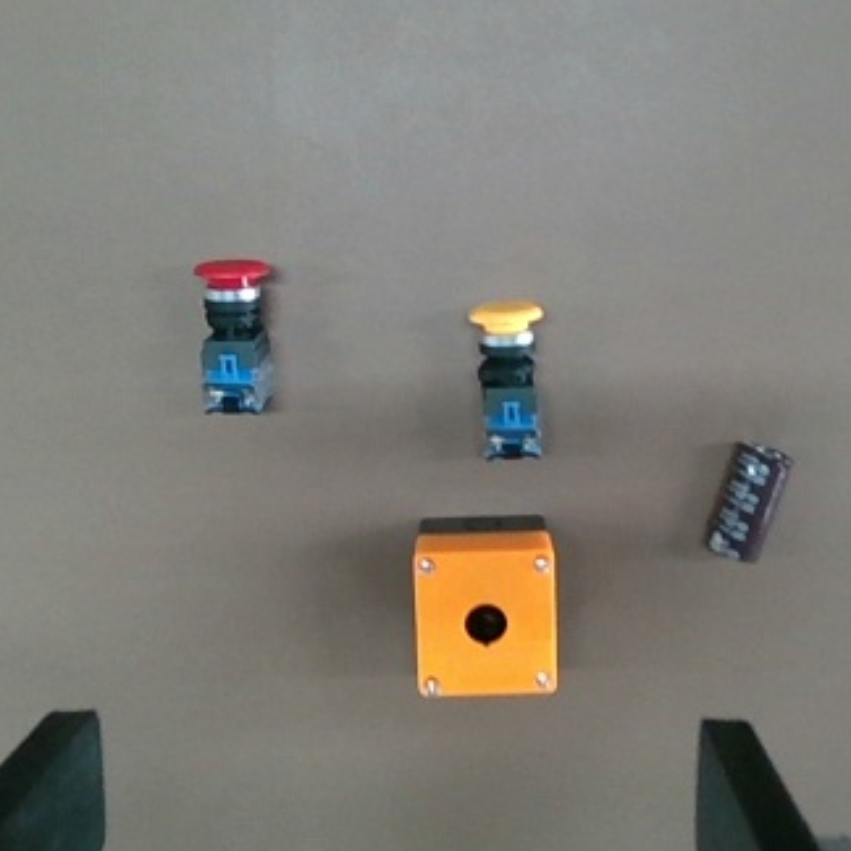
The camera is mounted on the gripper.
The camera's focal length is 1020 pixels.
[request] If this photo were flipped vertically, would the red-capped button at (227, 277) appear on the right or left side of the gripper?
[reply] left
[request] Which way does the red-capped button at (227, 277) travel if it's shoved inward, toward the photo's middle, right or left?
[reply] right
